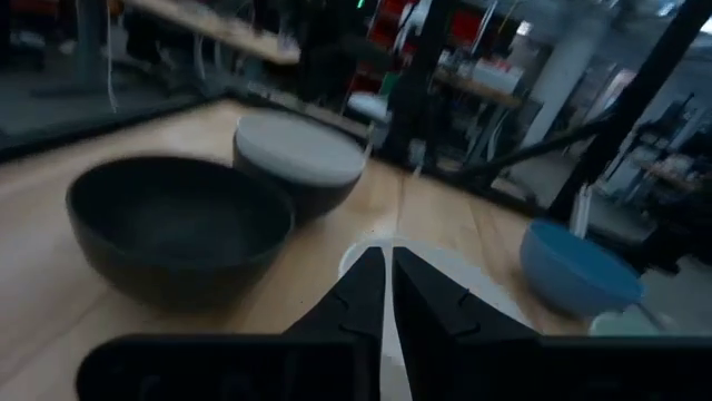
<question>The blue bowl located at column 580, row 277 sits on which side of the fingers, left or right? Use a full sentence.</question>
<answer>To reach the blue bowl located at column 580, row 277, the hand has to go right.</answer>
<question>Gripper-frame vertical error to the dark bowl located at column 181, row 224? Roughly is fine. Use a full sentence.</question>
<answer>In the tool frame, the vertical correction needed to align with the dark bowl located at column 181, row 224 is 0.07 metres down.</answer>
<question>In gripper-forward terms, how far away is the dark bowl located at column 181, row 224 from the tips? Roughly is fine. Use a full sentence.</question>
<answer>The approach-axis offset between the TCP and the dark bowl located at column 181, row 224 is 0.19 metres.</answer>
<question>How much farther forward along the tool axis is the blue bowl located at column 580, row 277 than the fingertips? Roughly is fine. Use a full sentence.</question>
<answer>For the fingertips to be even with the blue bowl located at column 580, row 277, the arm must advance 0.26 metres.</answer>
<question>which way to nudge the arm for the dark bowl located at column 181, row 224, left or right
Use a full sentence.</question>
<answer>The lateral correction needed for the dark bowl located at column 181, row 224 is to the left.</answer>
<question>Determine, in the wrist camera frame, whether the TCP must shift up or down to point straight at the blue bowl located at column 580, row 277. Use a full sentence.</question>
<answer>Seen from the hand camera, aiming at the blue bowl located at column 580, row 277 calls for a shift down.</answer>
